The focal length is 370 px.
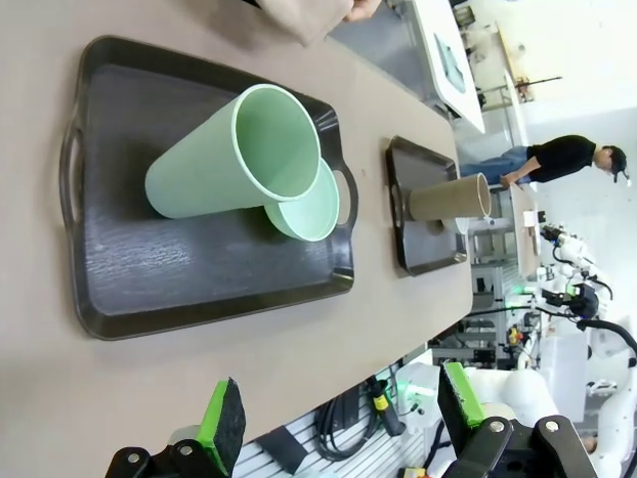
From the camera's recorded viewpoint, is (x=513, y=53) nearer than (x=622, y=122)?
No

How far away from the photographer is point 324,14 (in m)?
0.43

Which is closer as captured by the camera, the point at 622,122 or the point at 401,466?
the point at 401,466

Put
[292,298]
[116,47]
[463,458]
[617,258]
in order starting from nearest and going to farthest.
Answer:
[463,458]
[116,47]
[292,298]
[617,258]

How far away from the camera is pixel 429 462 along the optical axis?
3.585 ft

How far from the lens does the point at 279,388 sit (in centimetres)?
44.8

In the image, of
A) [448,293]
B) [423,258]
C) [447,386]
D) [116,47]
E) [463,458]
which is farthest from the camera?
[448,293]

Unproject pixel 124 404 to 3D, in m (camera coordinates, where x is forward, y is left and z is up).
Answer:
(0.294, 0.184, -0.156)

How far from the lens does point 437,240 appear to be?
2.904 feet

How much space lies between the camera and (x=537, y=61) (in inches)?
135.03

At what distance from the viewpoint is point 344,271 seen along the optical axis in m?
0.55

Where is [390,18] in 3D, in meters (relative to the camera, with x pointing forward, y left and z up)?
(2.994, -0.668, 2.047)

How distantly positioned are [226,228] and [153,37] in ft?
0.79

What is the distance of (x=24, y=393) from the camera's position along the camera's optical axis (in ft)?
0.73

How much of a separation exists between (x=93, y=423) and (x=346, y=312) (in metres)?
0.40

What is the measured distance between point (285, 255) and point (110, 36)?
0.33 metres

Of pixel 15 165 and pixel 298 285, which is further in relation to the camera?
pixel 298 285

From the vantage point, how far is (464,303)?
40.19 inches

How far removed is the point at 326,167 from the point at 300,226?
0.09 metres

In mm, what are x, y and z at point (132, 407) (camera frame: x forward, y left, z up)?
(300, 178, -161)

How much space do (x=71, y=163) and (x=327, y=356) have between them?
1.375 feet

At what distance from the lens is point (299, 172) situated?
0.968 feet

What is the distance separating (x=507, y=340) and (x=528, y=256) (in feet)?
1.93
